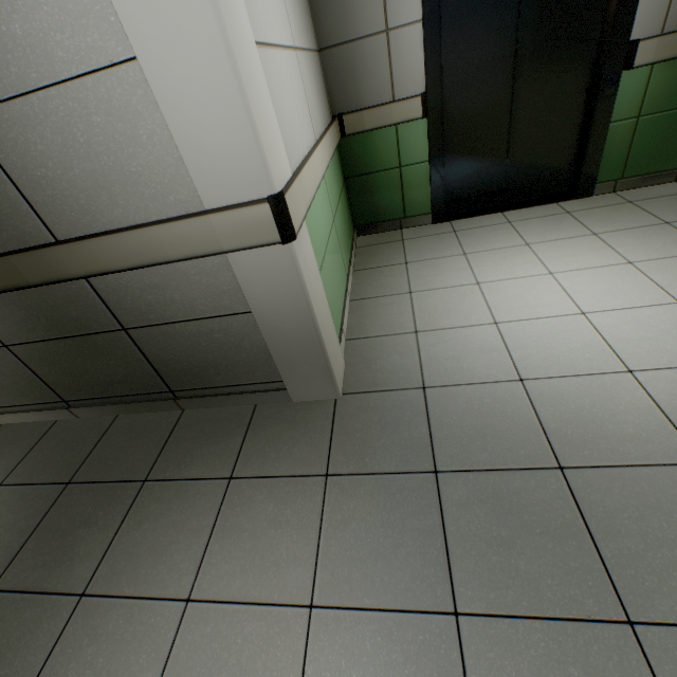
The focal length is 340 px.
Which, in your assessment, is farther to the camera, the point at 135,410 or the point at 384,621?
the point at 135,410

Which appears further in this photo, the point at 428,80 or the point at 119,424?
the point at 428,80

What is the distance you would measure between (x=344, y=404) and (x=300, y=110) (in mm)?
1677

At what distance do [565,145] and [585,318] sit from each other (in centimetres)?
210

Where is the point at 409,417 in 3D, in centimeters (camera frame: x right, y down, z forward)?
(37, 41, 176)

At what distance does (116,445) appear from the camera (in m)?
2.05

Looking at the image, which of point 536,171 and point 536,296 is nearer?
point 536,296

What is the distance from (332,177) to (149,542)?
104 inches

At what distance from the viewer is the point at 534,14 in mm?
2617

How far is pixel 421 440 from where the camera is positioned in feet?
5.37

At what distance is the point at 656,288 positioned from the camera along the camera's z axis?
2.10m

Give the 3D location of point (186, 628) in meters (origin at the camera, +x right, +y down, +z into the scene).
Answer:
(-0.56, 1.07, 1.25)

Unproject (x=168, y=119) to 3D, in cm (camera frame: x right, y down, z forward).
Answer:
(-57, -74, 113)

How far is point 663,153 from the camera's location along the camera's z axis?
3.02 meters

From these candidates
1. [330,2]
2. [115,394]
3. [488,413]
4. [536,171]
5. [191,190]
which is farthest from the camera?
[536,171]

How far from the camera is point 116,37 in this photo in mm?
1028

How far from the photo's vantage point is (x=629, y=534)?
118 centimetres

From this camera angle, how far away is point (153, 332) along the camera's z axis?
1.79 meters

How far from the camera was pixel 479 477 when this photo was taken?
1443 millimetres

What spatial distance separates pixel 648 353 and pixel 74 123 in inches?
107

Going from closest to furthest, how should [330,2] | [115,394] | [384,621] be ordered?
1. [384,621]
2. [115,394]
3. [330,2]

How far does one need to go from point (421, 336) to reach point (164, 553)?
1779mm

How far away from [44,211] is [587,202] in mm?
4060
